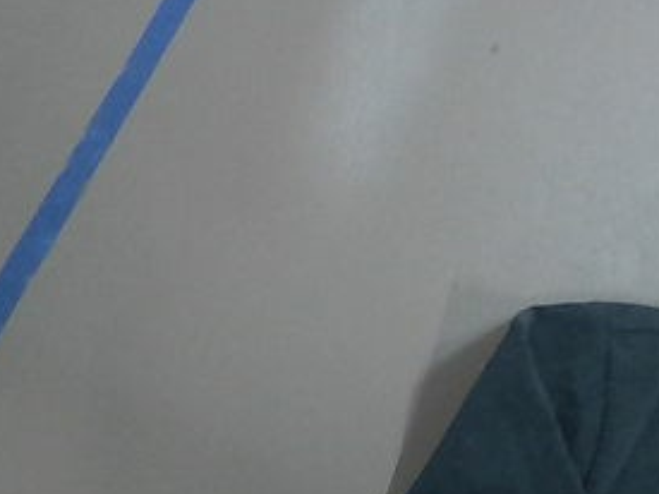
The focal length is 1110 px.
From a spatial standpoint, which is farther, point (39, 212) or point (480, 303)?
point (480, 303)

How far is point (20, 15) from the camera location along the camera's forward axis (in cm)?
41.7

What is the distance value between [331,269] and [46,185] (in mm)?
106

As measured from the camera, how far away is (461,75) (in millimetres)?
471

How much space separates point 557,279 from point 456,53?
10.3 cm

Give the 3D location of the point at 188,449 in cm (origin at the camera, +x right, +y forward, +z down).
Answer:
(-4.8, 37.7, 6.9)

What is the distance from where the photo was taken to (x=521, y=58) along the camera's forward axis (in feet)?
1.589

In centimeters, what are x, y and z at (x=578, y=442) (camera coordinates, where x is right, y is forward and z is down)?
(9.7, 42.4, 7.5)

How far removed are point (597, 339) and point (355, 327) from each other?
10.2cm

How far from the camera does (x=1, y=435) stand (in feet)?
1.180

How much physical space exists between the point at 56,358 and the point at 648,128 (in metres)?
0.274

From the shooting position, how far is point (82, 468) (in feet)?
1.192

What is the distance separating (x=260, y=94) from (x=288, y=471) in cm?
14.6

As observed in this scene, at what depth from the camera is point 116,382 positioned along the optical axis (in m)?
0.378

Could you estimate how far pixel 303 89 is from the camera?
17.48 inches

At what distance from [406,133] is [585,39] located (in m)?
0.105

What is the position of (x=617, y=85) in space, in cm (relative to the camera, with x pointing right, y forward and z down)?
(12.6, 49.6, -7.0)

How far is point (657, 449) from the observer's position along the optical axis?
0.434 meters

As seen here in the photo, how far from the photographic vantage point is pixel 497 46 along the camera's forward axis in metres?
0.483
